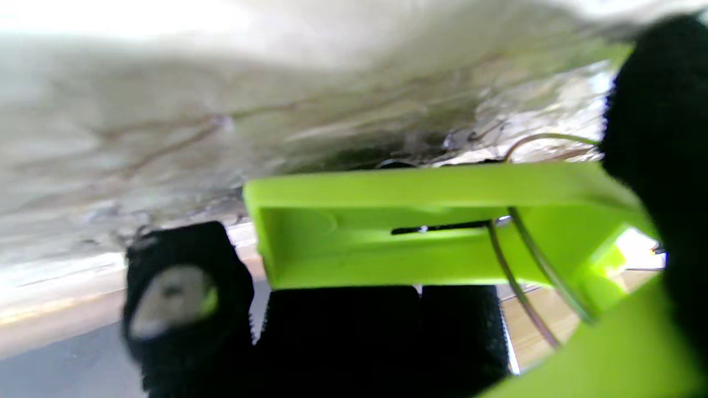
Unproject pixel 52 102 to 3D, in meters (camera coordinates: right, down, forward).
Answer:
(-0.030, -0.010, 0.030)

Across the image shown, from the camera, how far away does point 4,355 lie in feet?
0.953

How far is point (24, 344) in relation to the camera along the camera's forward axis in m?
0.300

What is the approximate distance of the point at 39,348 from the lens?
30.5cm

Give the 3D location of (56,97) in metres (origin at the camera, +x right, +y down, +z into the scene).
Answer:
(-0.030, -0.010, 0.030)

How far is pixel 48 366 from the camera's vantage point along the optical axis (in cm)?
30.3

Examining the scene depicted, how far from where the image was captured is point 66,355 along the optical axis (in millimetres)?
312

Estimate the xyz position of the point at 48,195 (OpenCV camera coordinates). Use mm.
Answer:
(-51, 0, 49)

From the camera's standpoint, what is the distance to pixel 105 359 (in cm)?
32.4

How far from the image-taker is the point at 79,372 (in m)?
0.311

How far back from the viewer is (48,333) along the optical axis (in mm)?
313

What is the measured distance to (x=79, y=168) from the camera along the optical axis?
44mm
